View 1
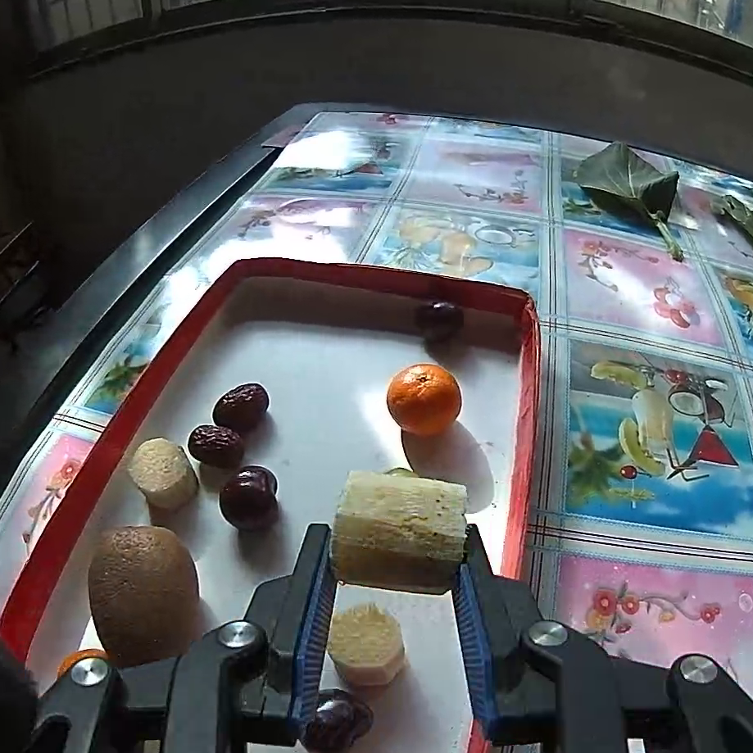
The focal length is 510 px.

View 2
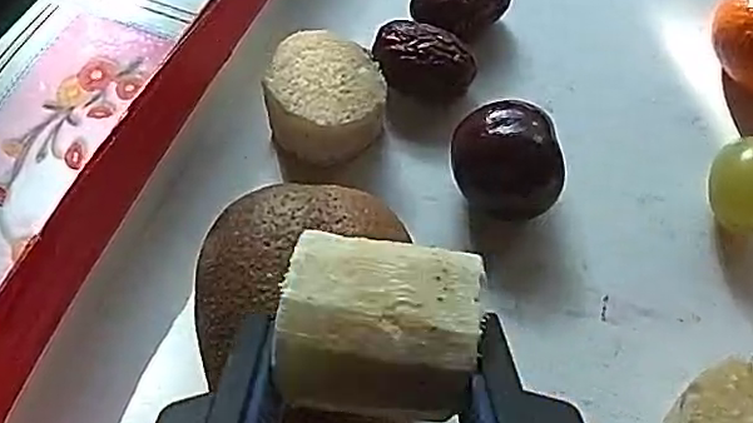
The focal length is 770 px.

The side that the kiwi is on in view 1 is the left.
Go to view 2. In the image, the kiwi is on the left.
